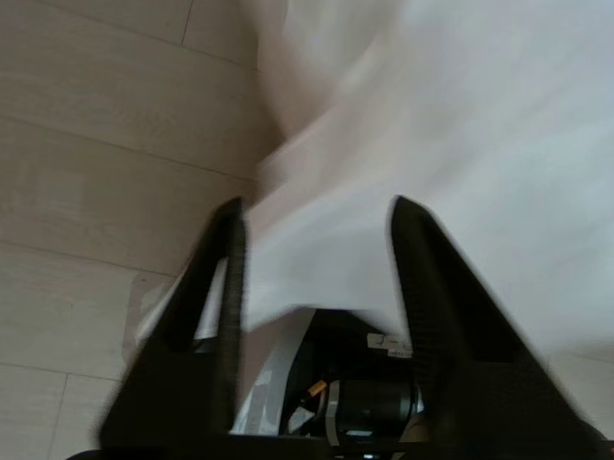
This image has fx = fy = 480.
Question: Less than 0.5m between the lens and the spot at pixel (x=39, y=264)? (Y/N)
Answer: N

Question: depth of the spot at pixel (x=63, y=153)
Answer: Estimated at 0.781m.

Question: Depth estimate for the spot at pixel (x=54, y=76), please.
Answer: Depth: 0.765m.

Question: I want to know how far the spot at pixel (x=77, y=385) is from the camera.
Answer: About 0.814m.

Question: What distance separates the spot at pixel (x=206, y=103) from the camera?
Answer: The depth is 0.835m.

